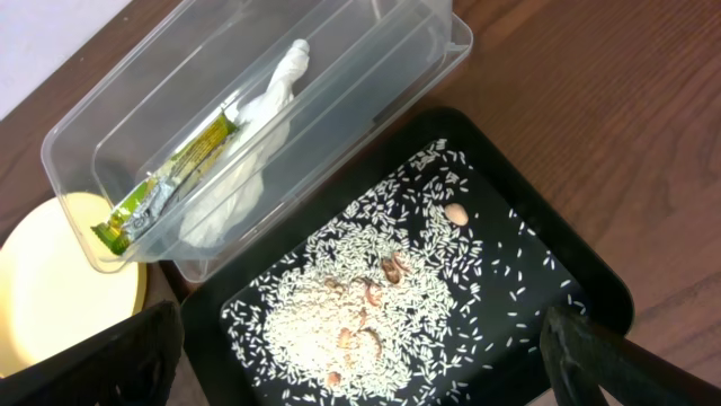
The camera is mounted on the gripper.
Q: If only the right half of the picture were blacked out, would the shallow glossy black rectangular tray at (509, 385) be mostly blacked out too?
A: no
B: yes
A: B
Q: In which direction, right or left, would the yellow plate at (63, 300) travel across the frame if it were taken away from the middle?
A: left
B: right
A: A
